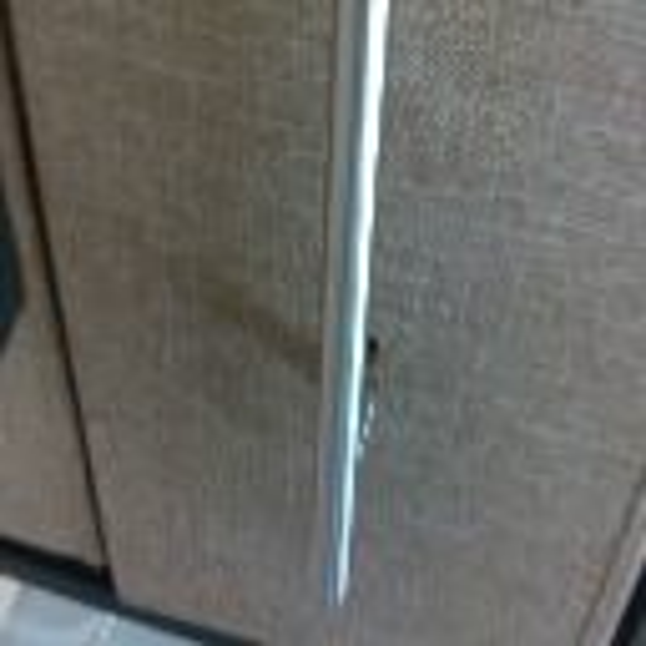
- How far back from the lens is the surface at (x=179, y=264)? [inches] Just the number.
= 7.3
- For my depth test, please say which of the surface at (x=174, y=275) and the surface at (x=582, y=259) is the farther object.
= surface at (x=174, y=275)
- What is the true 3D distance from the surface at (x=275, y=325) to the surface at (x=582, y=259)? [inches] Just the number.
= 3.4
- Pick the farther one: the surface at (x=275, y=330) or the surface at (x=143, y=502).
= surface at (x=143, y=502)
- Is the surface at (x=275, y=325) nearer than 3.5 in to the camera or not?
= no
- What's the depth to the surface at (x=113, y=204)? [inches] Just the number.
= 7.2
